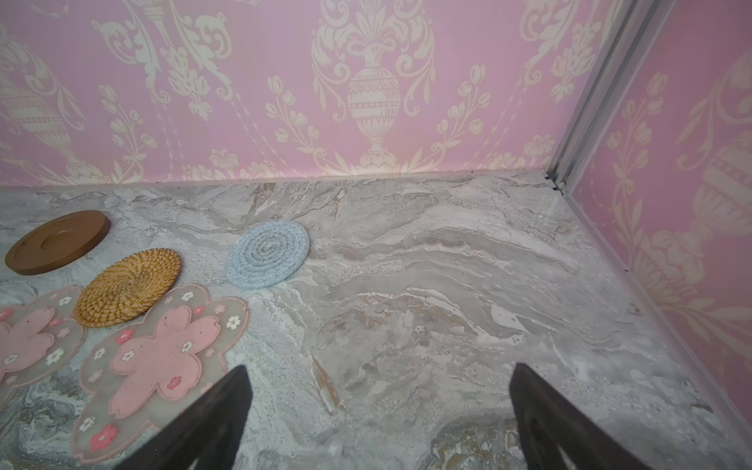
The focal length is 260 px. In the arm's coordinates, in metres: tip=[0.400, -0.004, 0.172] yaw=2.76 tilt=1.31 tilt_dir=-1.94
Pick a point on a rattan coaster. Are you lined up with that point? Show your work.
Rattan coaster: at (134, 282)
Where the gripper would land if lowered straight down: (387, 469)
Offset right in the picture: about -0.304 m
Offset up in the picture: about 0.160 m
Picture right, in the arm's axes = (cos(yaw), sin(yaw)) = (cos(2.76), sin(2.76)) = (-0.928, 0.372)
Picture up, in the arm's axes = (-sin(yaw), cos(yaw)) = (-0.372, -0.928)
Move = offset right * picture right + offset up * picture up = -0.304 * (-0.928, 0.372) + 0.160 * (-0.372, -0.928) = (0.223, -0.262) m
New position = tip + move = (0.400, -0.004) + (0.223, -0.262) = (0.623, -0.266) m
Distance to move = sqrt(0.223^2 + (-0.262)^2) = 0.344 m
Lined up (within 0.02 m)? 0.344 >= 0.02, so no
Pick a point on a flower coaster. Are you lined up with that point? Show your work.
Flower coaster: at (147, 371)
Where the gripper would land if lowered straight down: (387, 469)
Offset right in the picture: about -0.228 m
Offset up in the picture: about 0.067 m
Picture right, in the arm's axes = (cos(yaw), sin(yaw)) = (cos(2.76), sin(2.76)) = (-0.928, 0.372)
Picture up, in the arm's axes = (-sin(yaw), cos(yaw)) = (-0.372, -0.928)
Move = offset right * picture right + offset up * picture up = -0.228 * (-0.928, 0.372) + 0.067 * (-0.372, -0.928) = (0.187, -0.147) m
New position = tip + move = (0.400, -0.004) + (0.187, -0.147) = (0.587, -0.151) m
Distance to move = sqrt(0.187^2 + (-0.147)^2) = 0.238 m
Lined up (within 0.02 m)? 0.238 >= 0.02, so no
